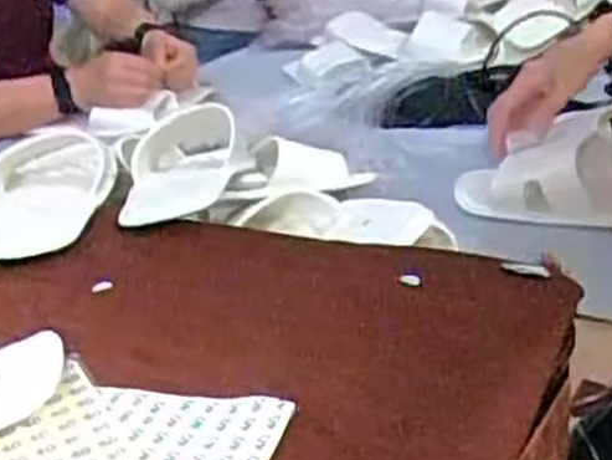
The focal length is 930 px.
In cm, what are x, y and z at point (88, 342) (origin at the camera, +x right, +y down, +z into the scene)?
(-12.9, 6.7, 54.8)

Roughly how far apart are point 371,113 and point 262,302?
2.186 ft

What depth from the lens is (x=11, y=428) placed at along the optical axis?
0.457m

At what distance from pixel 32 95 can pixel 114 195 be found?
2.031 ft

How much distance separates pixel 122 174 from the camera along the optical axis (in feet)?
2.736

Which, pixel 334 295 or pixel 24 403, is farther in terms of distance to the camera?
pixel 334 295

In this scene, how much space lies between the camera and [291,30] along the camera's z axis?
6.265 ft

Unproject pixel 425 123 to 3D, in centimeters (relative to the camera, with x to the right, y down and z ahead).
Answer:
(15.0, -13.2, 118.2)

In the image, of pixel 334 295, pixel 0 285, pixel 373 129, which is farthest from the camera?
pixel 373 129

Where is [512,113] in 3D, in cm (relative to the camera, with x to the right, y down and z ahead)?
(21.0, -11.7, 95.8)

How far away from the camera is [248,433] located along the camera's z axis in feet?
1.415

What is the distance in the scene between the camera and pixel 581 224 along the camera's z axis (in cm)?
85.7

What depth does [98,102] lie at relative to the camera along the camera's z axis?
1.395 meters

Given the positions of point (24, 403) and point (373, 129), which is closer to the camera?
point (24, 403)

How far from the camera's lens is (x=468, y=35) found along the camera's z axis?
1.477 m

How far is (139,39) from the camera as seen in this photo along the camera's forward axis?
62.94 inches

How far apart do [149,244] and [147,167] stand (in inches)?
8.03

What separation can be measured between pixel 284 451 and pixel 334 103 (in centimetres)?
87.1

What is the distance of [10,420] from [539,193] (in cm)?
57.8

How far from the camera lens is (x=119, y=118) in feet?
4.567

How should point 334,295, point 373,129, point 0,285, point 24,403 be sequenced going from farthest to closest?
point 373,129 > point 0,285 > point 334,295 > point 24,403

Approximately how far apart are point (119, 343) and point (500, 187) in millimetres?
478
